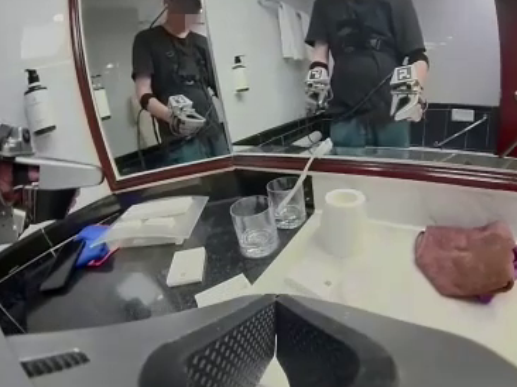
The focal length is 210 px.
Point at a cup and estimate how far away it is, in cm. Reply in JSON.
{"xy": [259, 232], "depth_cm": 36.4}
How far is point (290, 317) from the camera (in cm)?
9.3
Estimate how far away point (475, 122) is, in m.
1.736
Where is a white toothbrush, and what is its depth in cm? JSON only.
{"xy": [325, 147], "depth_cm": 42.2}
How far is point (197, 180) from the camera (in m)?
0.586
